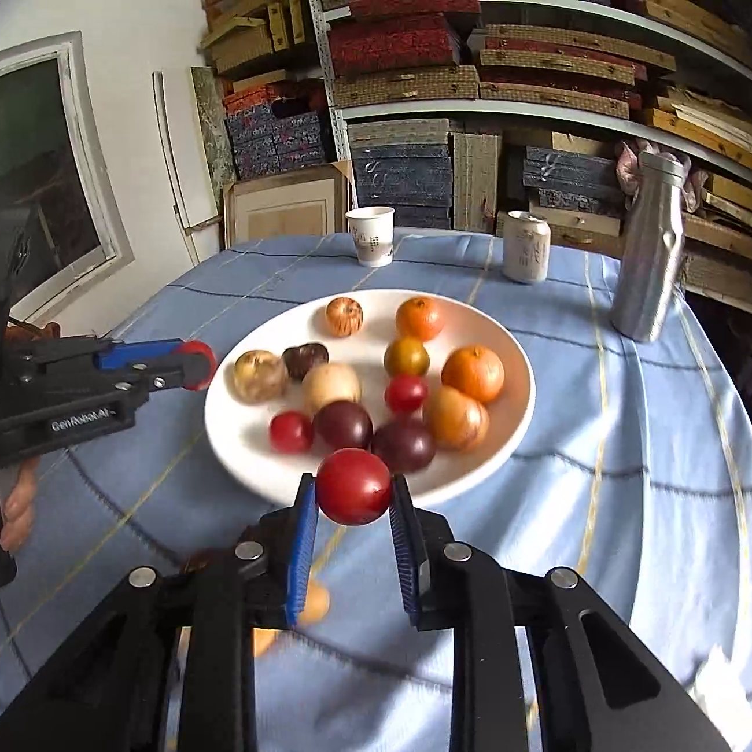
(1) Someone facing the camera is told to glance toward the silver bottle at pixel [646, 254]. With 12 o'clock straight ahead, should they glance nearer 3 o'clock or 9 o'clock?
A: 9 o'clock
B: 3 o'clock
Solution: A
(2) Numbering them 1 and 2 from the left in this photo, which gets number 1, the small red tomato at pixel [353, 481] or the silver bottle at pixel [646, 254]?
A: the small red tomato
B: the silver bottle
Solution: A
